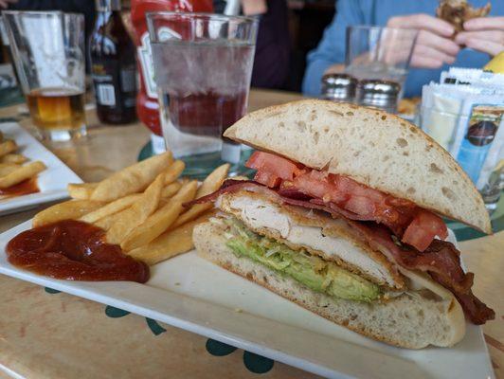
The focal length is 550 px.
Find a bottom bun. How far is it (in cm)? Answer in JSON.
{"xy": [349, 314], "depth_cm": 24.5}
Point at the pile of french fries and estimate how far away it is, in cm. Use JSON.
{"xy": [141, 207], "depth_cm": 27.7}
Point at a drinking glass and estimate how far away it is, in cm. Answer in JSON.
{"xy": [202, 82], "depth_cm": 35.4}
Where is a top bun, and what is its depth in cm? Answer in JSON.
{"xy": [368, 153], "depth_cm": 23.6}
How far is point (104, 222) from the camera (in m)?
0.28
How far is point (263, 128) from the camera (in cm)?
26.4
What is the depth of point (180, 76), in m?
0.35
